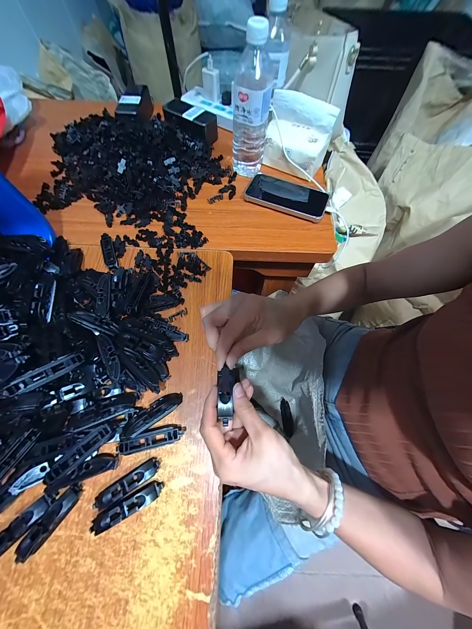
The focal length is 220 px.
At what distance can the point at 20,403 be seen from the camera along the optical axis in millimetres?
237

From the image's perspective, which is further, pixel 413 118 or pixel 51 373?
pixel 413 118

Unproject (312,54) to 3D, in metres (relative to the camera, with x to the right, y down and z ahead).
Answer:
(0.143, -0.482, 0.403)

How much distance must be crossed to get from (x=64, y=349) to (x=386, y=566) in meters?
0.442

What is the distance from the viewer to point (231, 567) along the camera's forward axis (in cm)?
37.4

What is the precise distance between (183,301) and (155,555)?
12.43 inches

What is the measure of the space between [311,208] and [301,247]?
25.5cm

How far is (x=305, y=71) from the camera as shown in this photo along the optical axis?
0.428 meters

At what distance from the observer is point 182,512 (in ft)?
0.844

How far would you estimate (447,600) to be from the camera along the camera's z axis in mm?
205

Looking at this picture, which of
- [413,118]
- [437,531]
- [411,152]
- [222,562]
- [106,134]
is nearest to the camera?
[437,531]

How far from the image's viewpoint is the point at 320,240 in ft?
1.389

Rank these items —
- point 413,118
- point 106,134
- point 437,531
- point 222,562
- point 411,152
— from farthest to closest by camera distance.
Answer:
1. point 413,118
2. point 411,152
3. point 106,134
4. point 222,562
5. point 437,531

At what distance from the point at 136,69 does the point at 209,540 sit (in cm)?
176.9

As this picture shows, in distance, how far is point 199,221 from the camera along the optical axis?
1.432ft

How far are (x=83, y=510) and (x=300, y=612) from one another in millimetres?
865

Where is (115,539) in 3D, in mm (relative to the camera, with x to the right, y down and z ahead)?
(-138, 257, 248)

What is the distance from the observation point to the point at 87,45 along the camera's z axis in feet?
3.741

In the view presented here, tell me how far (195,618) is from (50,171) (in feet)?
2.507

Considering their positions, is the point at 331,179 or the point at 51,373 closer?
the point at 51,373

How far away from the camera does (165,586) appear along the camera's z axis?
0.766 ft

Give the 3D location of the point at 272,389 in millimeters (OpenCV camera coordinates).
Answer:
(97, 197, 570)

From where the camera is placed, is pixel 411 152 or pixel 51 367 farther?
pixel 411 152
